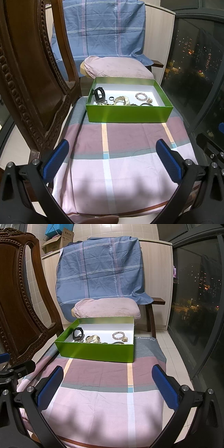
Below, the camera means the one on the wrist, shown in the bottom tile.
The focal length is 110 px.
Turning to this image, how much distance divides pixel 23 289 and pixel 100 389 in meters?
0.411

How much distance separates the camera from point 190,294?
71.0 centimetres

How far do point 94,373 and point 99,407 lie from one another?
0.370 feet

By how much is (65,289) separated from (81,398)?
3.471 ft

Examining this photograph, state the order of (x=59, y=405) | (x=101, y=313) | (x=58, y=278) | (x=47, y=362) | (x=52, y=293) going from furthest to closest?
(x=52, y=293), (x=58, y=278), (x=101, y=313), (x=47, y=362), (x=59, y=405)

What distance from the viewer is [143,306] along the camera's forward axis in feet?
3.700

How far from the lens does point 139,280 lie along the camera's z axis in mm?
938

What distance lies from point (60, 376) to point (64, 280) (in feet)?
3.794

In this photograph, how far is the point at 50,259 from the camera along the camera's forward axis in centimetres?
90.2

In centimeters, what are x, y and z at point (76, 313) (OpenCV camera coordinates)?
(-19.8, -12.3, 55.9)

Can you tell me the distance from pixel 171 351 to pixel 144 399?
2.944 ft

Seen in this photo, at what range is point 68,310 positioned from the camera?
0.980 meters

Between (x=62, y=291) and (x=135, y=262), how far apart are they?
805 millimetres

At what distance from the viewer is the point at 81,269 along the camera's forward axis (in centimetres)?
92.1

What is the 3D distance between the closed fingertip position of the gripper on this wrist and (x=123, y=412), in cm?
15.4

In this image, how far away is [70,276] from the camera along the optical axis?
942mm

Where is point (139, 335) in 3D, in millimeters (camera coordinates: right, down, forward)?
(318, -5, 1204)

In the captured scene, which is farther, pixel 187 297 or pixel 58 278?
pixel 58 278

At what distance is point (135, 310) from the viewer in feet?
1.765

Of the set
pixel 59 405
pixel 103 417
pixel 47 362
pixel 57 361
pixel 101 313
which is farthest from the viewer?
pixel 101 313

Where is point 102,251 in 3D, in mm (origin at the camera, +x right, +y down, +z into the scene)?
(-84, -858, 818)

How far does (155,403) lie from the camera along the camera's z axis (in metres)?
0.200

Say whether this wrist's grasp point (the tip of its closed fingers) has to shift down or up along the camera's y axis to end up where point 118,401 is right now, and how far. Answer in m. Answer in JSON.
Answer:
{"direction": "down", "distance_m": 0.120}

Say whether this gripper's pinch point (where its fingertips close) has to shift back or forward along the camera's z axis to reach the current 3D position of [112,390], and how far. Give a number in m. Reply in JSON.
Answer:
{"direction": "forward", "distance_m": 0.120}

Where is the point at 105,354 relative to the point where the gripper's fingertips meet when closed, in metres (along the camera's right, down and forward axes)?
(-0.017, 0.021, 0.194)

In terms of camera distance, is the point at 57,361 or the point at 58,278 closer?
the point at 57,361

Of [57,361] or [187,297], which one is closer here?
[57,361]
